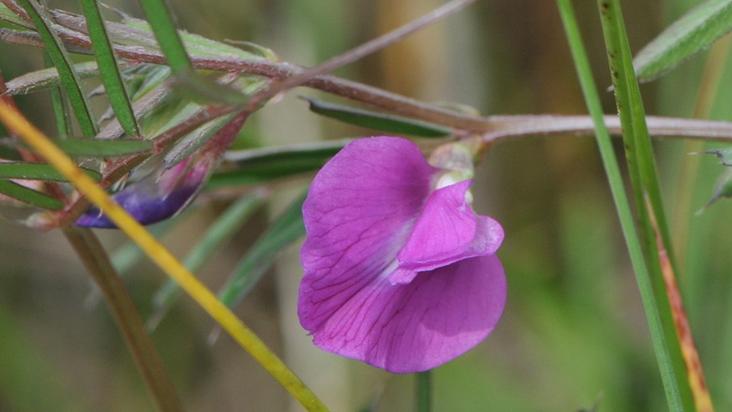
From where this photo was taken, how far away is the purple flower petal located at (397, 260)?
approximately 99 millimeters
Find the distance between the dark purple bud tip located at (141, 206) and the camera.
approximately 105 millimeters
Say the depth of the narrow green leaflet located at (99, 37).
approximately 94 millimeters
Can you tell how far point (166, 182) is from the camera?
approximately 105 millimeters
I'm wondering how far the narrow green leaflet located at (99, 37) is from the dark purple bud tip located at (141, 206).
approximately 17 millimeters
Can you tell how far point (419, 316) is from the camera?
approximately 98 millimeters
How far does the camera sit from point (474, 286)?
approximately 98 millimeters
